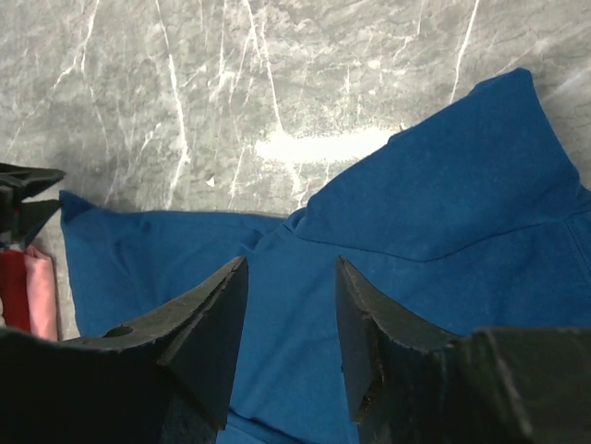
(1) i need the depth for point 536,255
Solution: ~21.9 centimeters
(2) How far would I have to move to get from point 278,408 to point 536,255 in a straight line?
Solution: ~26.3 centimeters
(3) What's the distance to point 430,111 from the camera position?
Solution: ~24.4 centimeters
(4) Given point 347,76 and point 278,408, return the one farther from the camera.
Solution: point 278,408
(5) What's the straight distance from point 555,70 over to point 201,28?
Solution: ~27.6 centimeters
(6) From the camera, how far is point 555,70?
Solution: ~20.8 centimeters
(7) Depth to point 201,28, please.
Solution: ~32.2 centimeters
